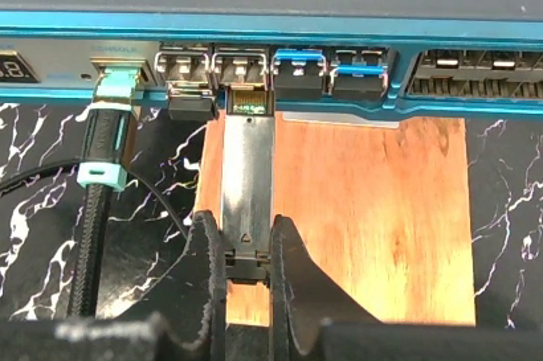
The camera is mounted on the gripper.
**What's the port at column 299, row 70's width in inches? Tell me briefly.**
Maybe 0.5 inches.

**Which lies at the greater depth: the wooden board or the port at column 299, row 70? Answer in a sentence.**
The wooden board is farther.

